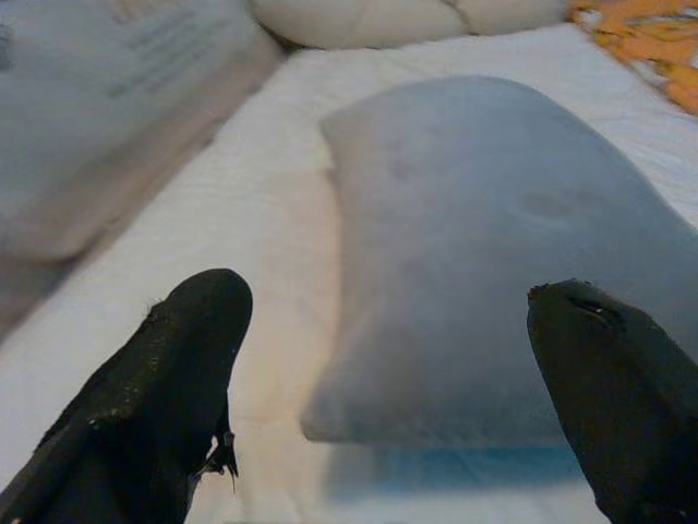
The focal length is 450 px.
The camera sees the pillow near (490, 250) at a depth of 24.4 cm.
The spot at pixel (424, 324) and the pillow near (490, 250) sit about 5.6 cm from each other.
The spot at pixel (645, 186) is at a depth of 27.7 cm.
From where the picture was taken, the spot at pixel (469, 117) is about 34.0 cm away.
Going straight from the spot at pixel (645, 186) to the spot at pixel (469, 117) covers 12.9 cm.
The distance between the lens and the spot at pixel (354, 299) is 27.3 cm.
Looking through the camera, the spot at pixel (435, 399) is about 22.4 cm away.
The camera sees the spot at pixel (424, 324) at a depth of 23.2 cm.
